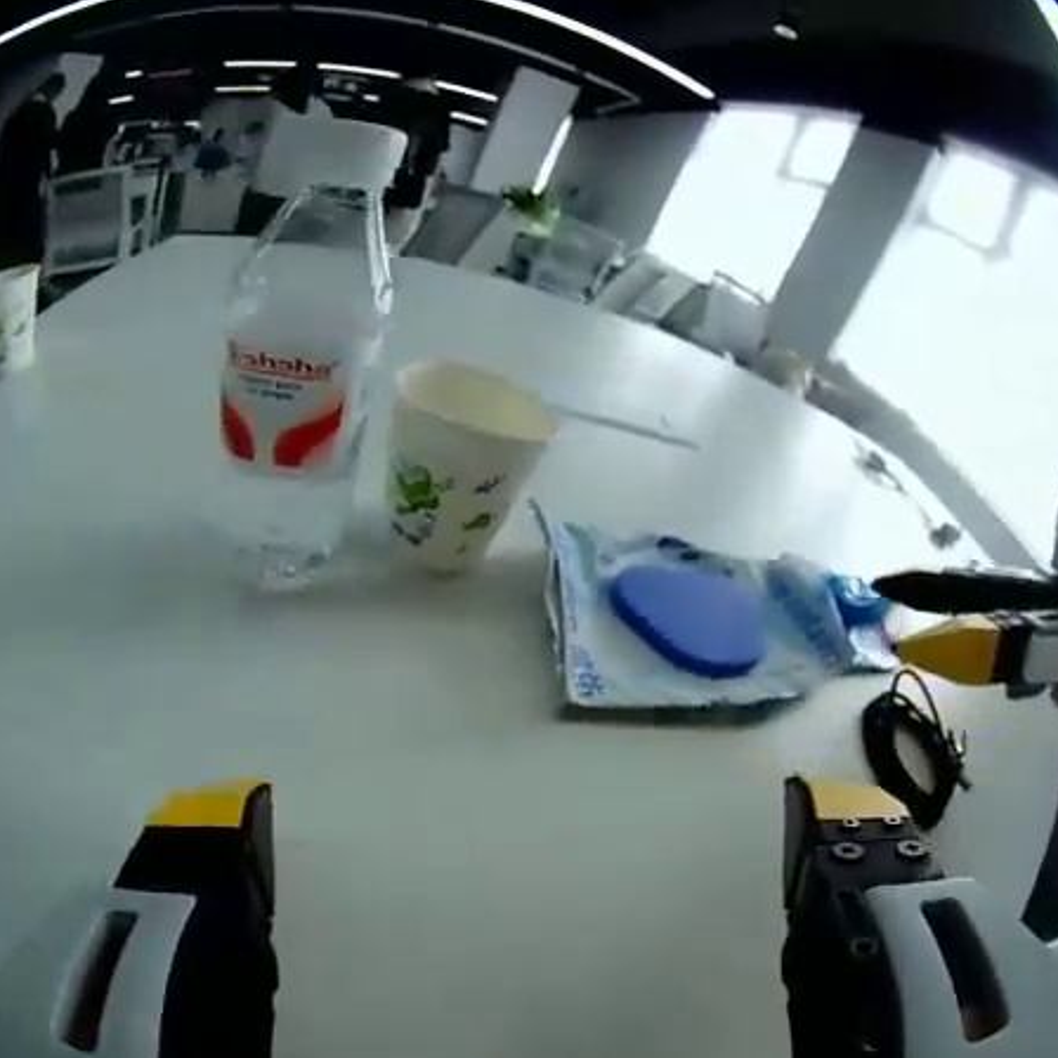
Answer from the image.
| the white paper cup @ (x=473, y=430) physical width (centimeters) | 6 |
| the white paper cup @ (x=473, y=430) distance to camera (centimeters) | 18 |
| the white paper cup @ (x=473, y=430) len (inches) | 3 |
